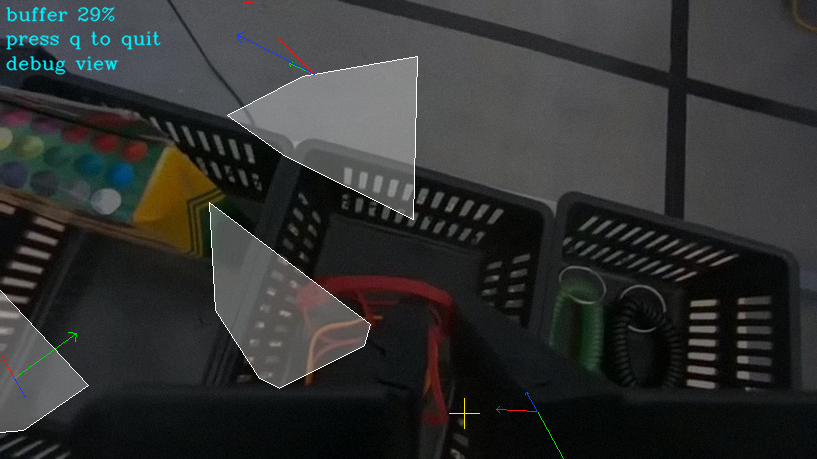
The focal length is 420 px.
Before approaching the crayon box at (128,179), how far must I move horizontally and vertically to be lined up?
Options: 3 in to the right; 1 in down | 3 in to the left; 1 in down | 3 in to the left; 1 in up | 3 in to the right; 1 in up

3 in to the left; 1 in up

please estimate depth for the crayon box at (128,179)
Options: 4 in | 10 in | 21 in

4 in

